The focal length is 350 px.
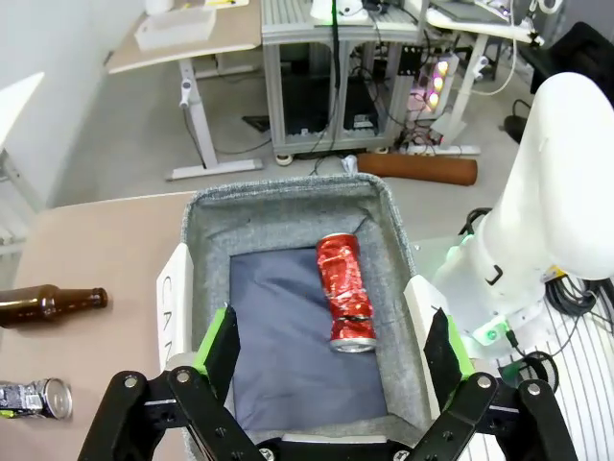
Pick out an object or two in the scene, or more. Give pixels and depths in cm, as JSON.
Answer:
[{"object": "basket", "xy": [289, 197], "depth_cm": 38.5}, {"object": "red can", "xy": [345, 291], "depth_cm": 36.2}, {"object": "brown bottle", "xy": [48, 303], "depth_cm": 34.7}, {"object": "black can", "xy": [34, 396], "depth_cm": 28.1}]

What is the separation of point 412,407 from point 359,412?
0.181ft

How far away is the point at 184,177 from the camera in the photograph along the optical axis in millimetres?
1699

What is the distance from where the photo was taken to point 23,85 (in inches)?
29.05

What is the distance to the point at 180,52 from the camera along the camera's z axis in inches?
41.91

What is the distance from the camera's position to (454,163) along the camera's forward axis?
161.2 centimetres

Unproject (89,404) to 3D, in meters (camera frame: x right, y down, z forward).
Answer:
(-0.261, 0.202, 0.324)

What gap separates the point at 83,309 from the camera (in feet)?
1.213

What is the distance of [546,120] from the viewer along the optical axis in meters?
0.264

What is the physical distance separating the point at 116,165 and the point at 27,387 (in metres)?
1.776

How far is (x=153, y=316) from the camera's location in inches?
15.37

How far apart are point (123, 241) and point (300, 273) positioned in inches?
10.12

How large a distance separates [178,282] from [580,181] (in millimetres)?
361

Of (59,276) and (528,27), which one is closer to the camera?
(59,276)

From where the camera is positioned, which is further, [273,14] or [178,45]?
[273,14]

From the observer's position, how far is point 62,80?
70.86 inches

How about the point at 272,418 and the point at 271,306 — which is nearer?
the point at 272,418

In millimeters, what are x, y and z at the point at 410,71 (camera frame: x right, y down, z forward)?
(425, -681, 1296)
